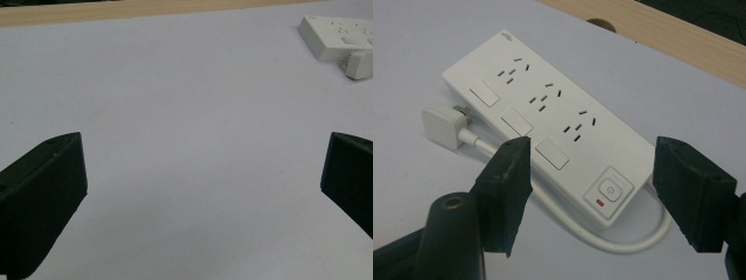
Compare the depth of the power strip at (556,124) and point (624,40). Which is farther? point (624,40)
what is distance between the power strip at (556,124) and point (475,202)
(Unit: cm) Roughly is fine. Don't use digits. seventeen centimetres
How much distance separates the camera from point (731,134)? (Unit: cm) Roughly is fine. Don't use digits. twenty-six centimetres
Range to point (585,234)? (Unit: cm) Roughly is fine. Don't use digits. twenty-one centimetres
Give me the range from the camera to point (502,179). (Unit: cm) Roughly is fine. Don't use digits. seven centimetres
